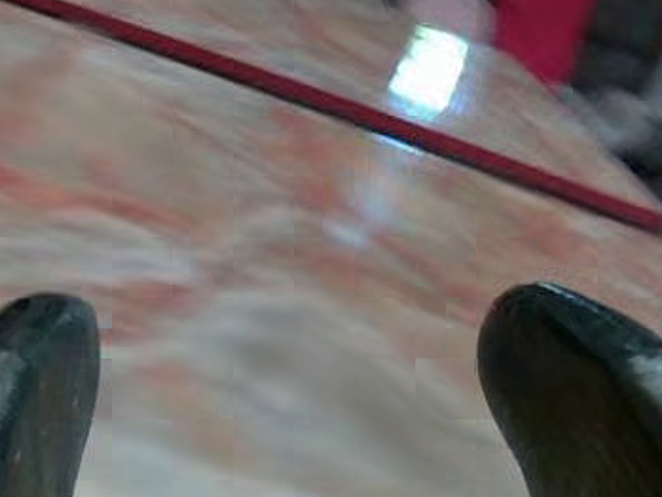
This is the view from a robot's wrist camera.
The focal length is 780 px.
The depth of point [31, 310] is 8.5 centimetres.
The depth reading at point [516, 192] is 82.5 centimetres.
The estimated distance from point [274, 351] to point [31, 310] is 28.7 centimetres.
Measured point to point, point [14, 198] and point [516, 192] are 56.3 centimetres apart.
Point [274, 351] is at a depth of 36.8 centimetres.
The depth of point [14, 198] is 39.1 centimetres.
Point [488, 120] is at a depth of 106.7 centimetres.
